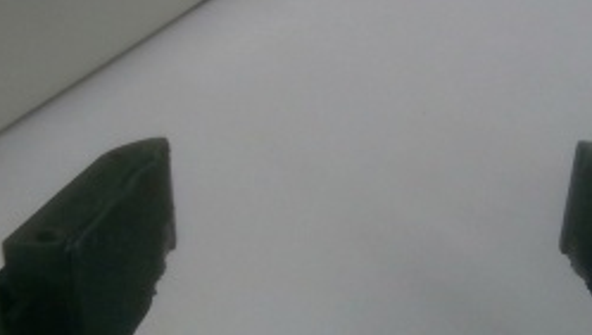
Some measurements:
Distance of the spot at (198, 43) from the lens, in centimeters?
39.3 centimeters
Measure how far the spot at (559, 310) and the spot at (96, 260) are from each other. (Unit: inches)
7.4 inches
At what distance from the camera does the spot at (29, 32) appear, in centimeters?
35.4 centimeters
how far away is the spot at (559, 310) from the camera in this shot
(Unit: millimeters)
199 millimeters
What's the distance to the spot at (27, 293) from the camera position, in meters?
0.067 meters
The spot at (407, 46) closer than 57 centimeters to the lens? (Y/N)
Y
